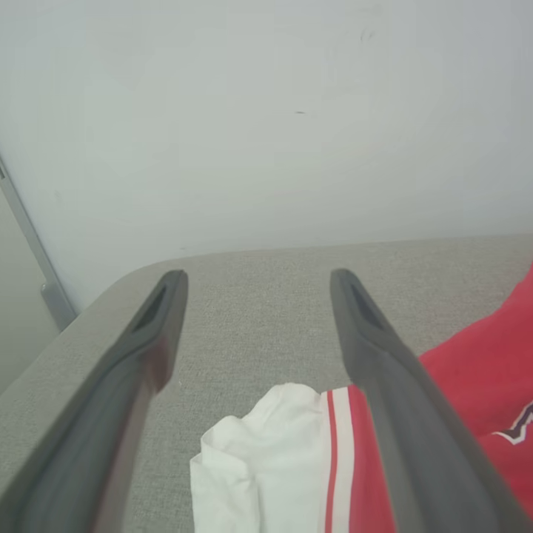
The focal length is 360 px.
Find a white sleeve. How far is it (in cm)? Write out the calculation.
Position in the image: (259, 465)
Opposite edges: (193, 458), (330, 458)
Apparent span = 330 − 193 = 137 px
Physical span ≈ 9.1 cm
Depth = focal length × physical span ÷ apparent span = 360 × 9.1 ÷ 137 = 23.9 cm
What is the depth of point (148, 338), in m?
0.080
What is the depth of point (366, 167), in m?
0.601
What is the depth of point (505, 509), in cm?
4.7
